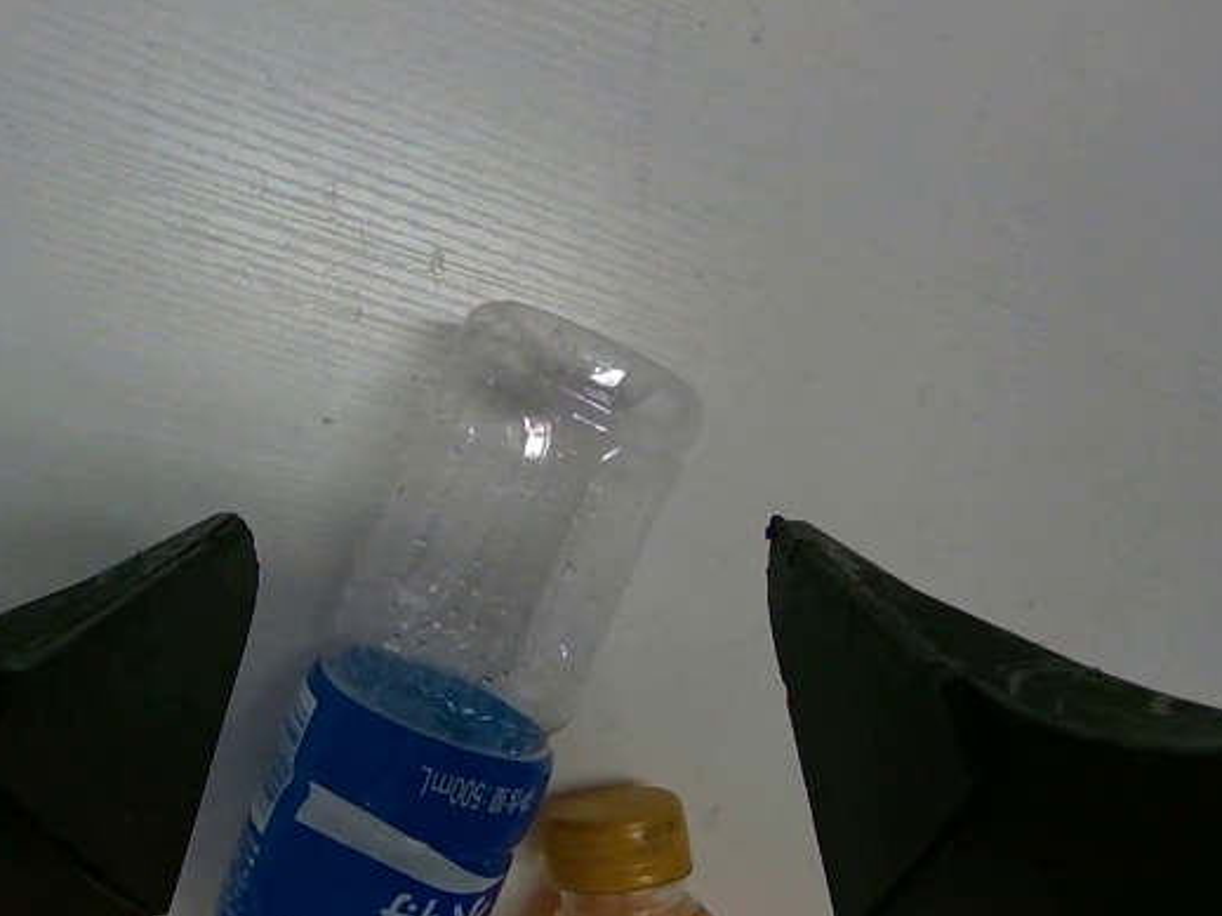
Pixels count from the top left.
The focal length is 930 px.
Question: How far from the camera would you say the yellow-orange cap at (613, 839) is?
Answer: 24.5 centimetres

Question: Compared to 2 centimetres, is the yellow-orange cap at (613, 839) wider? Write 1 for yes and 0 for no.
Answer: 1

